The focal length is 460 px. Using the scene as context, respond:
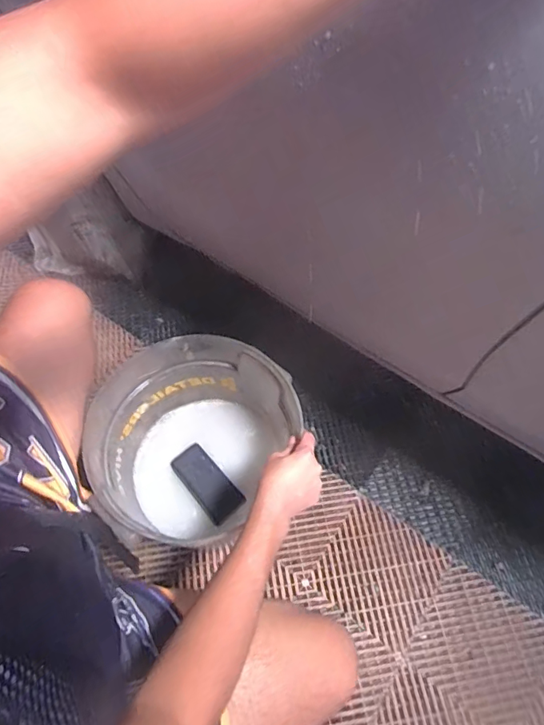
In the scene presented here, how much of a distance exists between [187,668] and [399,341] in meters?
0.525

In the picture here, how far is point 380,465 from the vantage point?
0.937m

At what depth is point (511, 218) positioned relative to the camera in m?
0.435

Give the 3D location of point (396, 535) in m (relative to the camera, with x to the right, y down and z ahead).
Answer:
(0.237, 0.328, 0.871)

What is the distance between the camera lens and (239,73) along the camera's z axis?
24.8 cm

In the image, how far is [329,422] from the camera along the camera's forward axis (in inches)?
38.52

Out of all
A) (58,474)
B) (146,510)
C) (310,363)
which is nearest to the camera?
(58,474)

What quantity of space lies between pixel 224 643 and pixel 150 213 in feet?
2.311

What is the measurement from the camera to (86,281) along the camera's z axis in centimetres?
115.6

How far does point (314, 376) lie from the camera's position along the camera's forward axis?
3.336 feet

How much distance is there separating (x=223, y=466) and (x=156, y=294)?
48.6cm

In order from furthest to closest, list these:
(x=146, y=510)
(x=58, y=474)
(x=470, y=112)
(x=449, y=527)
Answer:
1. (x=449, y=527)
2. (x=146, y=510)
3. (x=58, y=474)
4. (x=470, y=112)

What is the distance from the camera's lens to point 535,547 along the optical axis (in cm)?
84.6

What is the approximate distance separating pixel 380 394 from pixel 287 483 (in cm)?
46.8

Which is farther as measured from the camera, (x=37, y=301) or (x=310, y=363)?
(x=310, y=363)

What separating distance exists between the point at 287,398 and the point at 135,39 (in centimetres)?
55.1

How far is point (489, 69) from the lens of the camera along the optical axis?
34.8 cm

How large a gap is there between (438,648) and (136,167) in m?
0.968

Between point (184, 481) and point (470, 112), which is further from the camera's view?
point (184, 481)

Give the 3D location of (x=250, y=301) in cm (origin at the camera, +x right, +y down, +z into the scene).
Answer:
(-5.1, -14.1, 106.6)

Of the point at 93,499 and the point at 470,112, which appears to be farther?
the point at 93,499

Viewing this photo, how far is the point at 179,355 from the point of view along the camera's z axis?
2.476 ft

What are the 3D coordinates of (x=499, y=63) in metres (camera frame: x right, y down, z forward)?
(0.169, -0.223, 0.342)
